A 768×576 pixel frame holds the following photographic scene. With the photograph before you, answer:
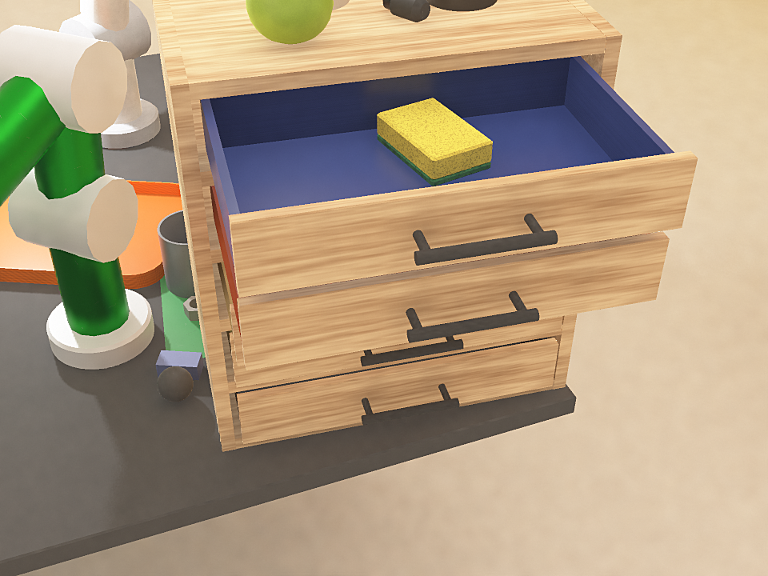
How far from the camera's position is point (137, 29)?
158.4 centimetres

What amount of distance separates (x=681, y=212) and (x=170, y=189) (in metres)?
0.93

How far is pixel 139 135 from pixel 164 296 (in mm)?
424

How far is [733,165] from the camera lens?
2848 mm

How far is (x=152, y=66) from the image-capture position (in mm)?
1905

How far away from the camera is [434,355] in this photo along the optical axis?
111.4 cm

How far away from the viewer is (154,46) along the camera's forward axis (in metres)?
3.47

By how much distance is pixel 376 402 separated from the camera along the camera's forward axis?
1119mm

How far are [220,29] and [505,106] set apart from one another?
11.32 inches

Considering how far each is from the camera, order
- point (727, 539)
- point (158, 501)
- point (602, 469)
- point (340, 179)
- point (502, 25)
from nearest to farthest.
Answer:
1. point (340, 179)
2. point (502, 25)
3. point (158, 501)
4. point (727, 539)
5. point (602, 469)

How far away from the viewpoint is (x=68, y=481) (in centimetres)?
108.4

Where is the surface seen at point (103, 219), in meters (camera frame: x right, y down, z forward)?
(-0.320, -0.078, 1.119)

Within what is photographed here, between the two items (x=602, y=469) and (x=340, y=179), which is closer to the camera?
(x=340, y=179)

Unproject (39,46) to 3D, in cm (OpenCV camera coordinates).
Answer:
(-36.2, -25.4, 102.9)

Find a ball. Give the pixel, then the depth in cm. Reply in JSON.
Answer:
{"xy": [174, 384], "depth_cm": 115.5}

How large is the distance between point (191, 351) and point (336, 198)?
0.47m

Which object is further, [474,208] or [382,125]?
[382,125]

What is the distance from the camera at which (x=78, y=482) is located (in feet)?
3.56
